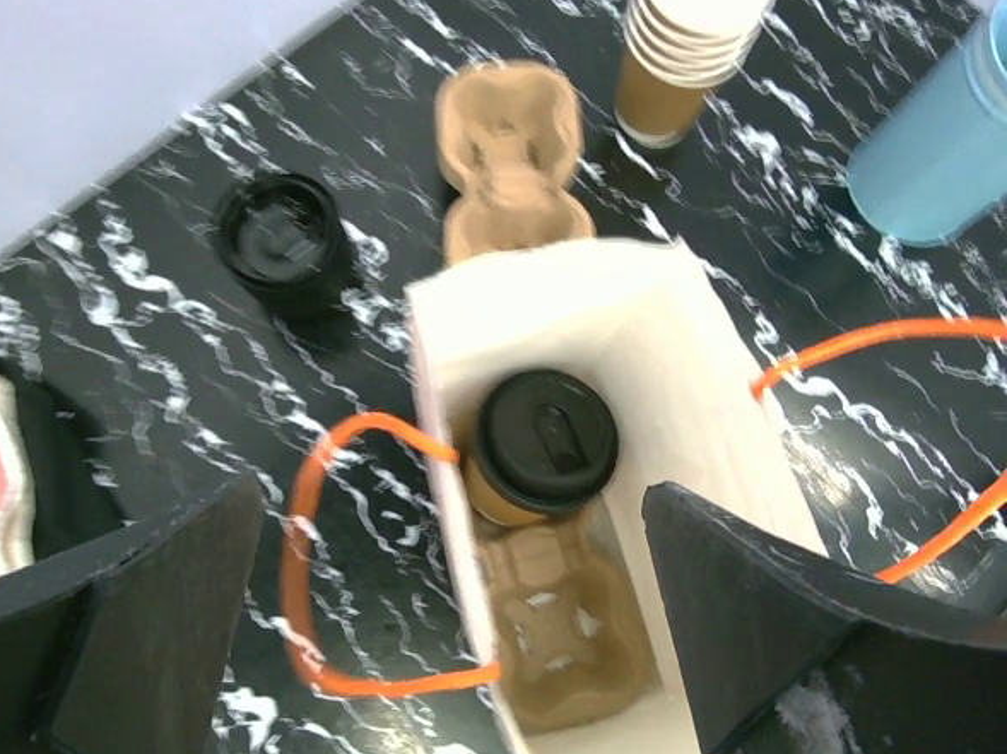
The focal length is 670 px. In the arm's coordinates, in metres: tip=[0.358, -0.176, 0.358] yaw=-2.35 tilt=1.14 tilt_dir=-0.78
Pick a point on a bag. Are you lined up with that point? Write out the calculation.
Bag: at (624, 315)
Spot straight below the gripper: (453, 532)
Error right in the image ≈ 0.080 m
Error up in the image ≈ 0.110 m
Image right, in the arm's axes = (cos(yaw), sin(yaw)) = (cos(-2.35), sin(-2.35)) = (-0.703, -0.711)
Image up, in the arm's axes = (-sin(yaw), cos(yaw)) = (0.711, -0.703)
Move = error right · image right + error up · image up = 0.080 · (-0.703, -0.711) + 0.110 · (0.711, -0.703) = (0.022, -0.134) m
Goal = tip + move = (0.358, -0.176) + (0.022, -0.134) = (0.380, -0.310) m
Length of the move = √(0.022² + (-0.134)²) = 0.136 m
Lined up (within 0.02 m)? 0.136 ≥ 0.02, so no
